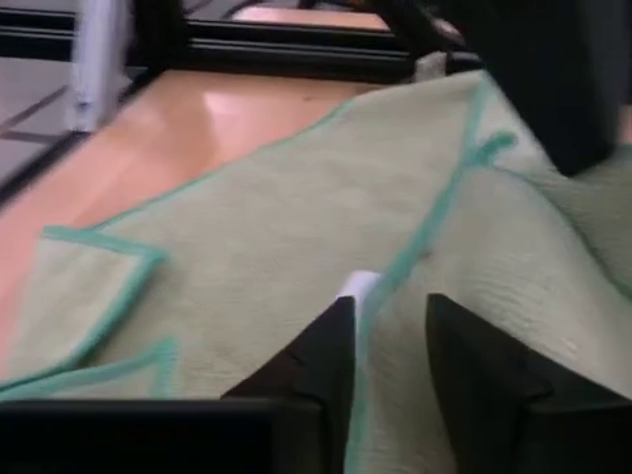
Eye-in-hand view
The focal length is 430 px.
Input: What is the depth value of pixel x=439, y=381, in m? Answer in a sentence.
Output: The camera's distance to pixel x=439, y=381 comes out to 0.094m.
Input: Find the difference in distance from the camera, pixel x=92, y=62 versus pixel x=381, y=377. In m, please. Answer in a sentence.
Output: How much farther pixel x=92, y=62 is than pixel x=381, y=377 from the camera: 0.166m.
Input: Could you estimate how far pixel x=208, y=173 is from the camera, in m? Answer in a sentence.
Output: The photo places pixel x=208, y=173 at a depth of 0.247m.
Input: Tell me how far into the scene pixel x=67, y=248 sits, measured from the camera. In m, please. Answer in a sentence.
Output: From the viewpoint of this photo, pixel x=67, y=248 is 0.185m away.
Input: Is pixel x=464, y=381 nearer to the camera than pixel x=507, y=136, or the other way round? Answer in a sentence.
Output: Of pixel x=507, y=136 and pixel x=464, y=381, the camera is closer to pixel x=464, y=381.
Input: Roughly how far is pixel x=464, y=381 from pixel x=381, y=377 in the actual scene, in m? Answer in a sentence.
Output: A string stretched from pixel x=464, y=381 to pixel x=381, y=377 would measure 0.057m.
Input: What's the distance between pixel x=92, y=62 and pixel x=439, y=381, in m? Answer in a sentence.
Output: Pixel x=92, y=62 and pixel x=439, y=381 sit about 0.312m from each other.
Input: what is distance between pixel x=507, y=136 and pixel x=67, y=248
In m, please. Answer in a sentence.
Output: The actual distance between pixel x=507, y=136 and pixel x=67, y=248 is close to 0.214m.
